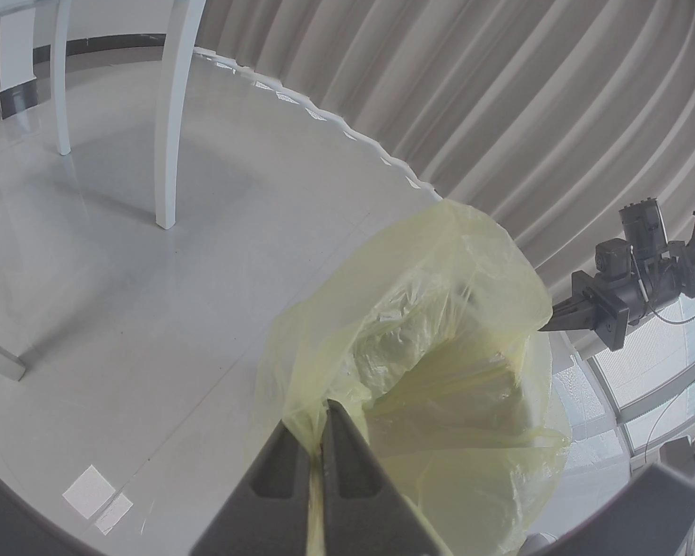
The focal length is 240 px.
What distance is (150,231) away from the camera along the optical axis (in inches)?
13.35

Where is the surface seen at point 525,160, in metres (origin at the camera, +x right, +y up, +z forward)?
(0.822, 0.516, 0.928)

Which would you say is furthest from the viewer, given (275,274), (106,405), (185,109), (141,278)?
(185,109)

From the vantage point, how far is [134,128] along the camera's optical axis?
1.452ft

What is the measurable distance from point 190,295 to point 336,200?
1.617 feet

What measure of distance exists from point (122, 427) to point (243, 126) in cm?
87.2

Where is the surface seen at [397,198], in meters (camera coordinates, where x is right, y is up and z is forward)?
(0.199, 0.304, 0.927)

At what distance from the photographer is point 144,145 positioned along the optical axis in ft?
1.414

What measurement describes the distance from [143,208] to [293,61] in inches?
47.68

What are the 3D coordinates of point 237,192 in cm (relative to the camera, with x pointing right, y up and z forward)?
(-24.7, 19.5, 50.5)

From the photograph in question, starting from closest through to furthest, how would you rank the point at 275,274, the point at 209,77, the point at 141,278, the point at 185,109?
the point at 141,278
the point at 275,274
the point at 185,109
the point at 209,77

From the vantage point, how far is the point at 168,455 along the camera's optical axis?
0.200m

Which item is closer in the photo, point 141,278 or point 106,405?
point 106,405

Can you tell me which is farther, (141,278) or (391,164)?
(391,164)

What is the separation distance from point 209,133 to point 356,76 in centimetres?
86.1

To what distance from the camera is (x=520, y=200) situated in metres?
1.038

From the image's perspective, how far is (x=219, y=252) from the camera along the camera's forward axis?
1.303 ft

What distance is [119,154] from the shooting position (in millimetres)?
375

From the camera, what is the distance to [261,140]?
694 millimetres

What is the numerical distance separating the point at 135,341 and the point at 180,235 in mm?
205

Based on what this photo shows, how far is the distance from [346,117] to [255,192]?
2.993 feet

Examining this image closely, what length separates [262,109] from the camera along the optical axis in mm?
863

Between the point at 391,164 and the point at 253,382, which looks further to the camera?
the point at 391,164
